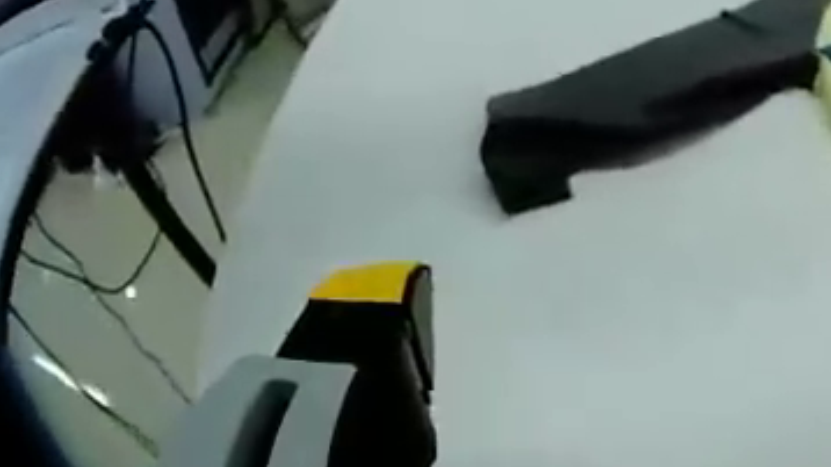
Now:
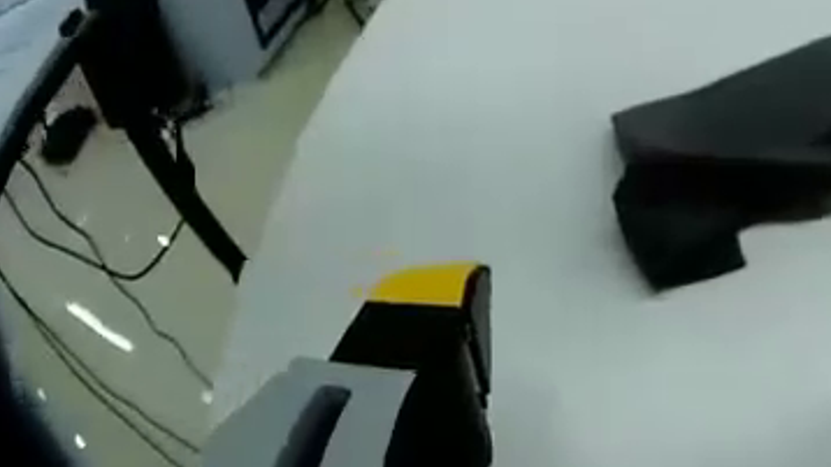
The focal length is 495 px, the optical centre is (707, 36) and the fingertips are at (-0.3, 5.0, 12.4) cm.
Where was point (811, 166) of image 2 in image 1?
[628, 130]
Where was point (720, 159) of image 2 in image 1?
[559, 124]
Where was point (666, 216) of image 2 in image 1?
[516, 167]
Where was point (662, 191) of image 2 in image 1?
[514, 150]
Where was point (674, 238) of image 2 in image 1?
[519, 182]
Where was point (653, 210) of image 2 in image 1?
[506, 163]
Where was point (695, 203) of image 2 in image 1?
[537, 157]
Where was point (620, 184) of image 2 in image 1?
[483, 147]
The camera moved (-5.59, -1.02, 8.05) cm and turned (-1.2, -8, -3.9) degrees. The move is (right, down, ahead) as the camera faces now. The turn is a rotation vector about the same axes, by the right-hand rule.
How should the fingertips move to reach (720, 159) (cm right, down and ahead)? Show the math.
Same point in image 1: (559, 124)
Lens distortion: too large to triangulate
Estimated depth ≈ 18.6 cm
Right of the camera = (x - centre x) × depth / focal length = (720 - 707) × 18.6 / 495 = 0.5 cm
Down from the camera = (y - centre y) × depth / focal length = (159 - 36) × 18.6 / 495 = 4.6 cm
Offset = (right, down, depth) - fingertips = (0.5, 4.6, 18.6) - (-0.3, 5.0, 12.4) = (0.8, -0.4, 6.2) cm
Between the fingers? no
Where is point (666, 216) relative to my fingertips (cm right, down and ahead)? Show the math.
Same point in image 1: (516, 167)
Lens distortion: too large to triangulate
Estimated depth ≈ 17.2 cm
Right of the camera ≈ -1.5 cm
Down from the camera ≈ 6.6 cm
Offset = (right, down, depth) - fingertips = (-1.5, 6.6, 17.2) - (-0.3, 5.0, 12.4) = (-1.2, 1.6, 4.8) cm
Between the fingers? no
